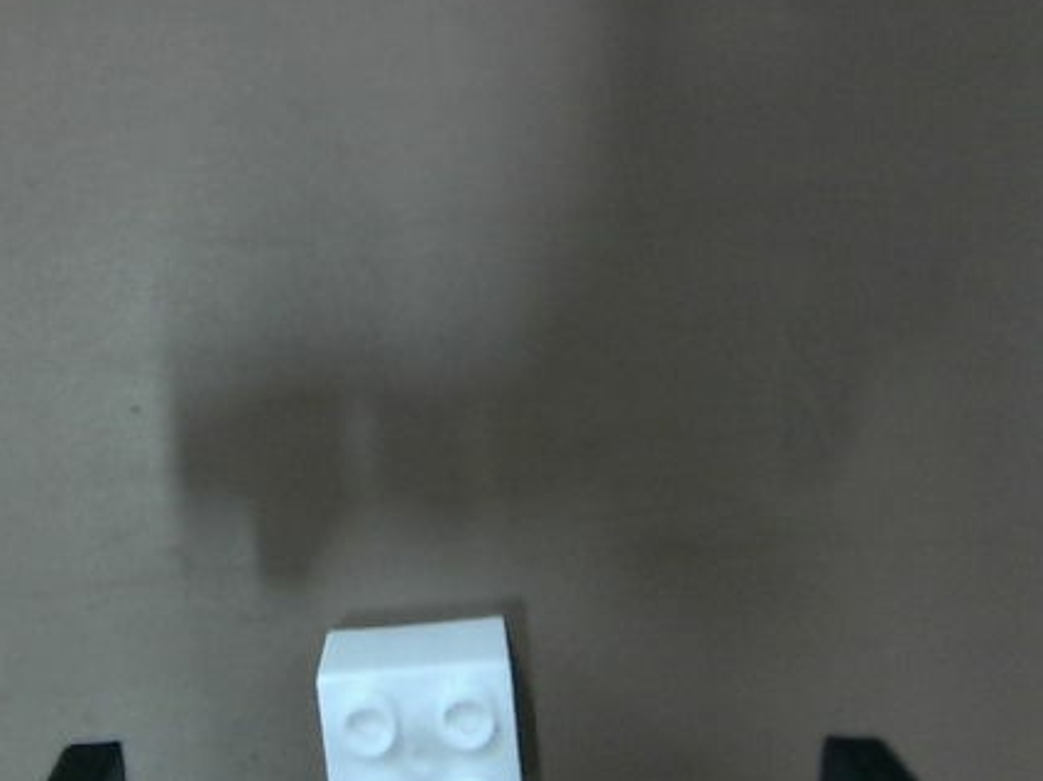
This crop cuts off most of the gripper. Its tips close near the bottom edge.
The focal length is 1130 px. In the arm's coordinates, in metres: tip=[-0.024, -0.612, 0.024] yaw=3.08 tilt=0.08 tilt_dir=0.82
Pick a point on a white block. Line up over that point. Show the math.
White block: pixel (414, 696)
Where the gripper would land: (474, 682)
Offset right in the image ≈ -0.010 m
Offset up in the image ≈ -0.003 m
Image right, in the arm's axes = (cos(yaw), sin(yaw)) = (cos(3.08), sin(3.08)) = (-0.998, 0.062)
Image up, in the arm's axes = (-sin(yaw), cos(yaw)) = (-0.062, -0.998)
Move = offset right * image right + offset up * image up = -0.010 * (-0.998, 0.062) + (-0.003) * (-0.062, -0.998) = (0.010, 0.002) m
Goal = tip + move = (-0.024, -0.612) + (0.010, 0.002) = (-0.014, -0.610) m
Length of the move = sqrt(0.010^2 + 0.002^2) = 0.010 m
Already lined up (within 0.02 m)? 0.010 < 0.02, so yes
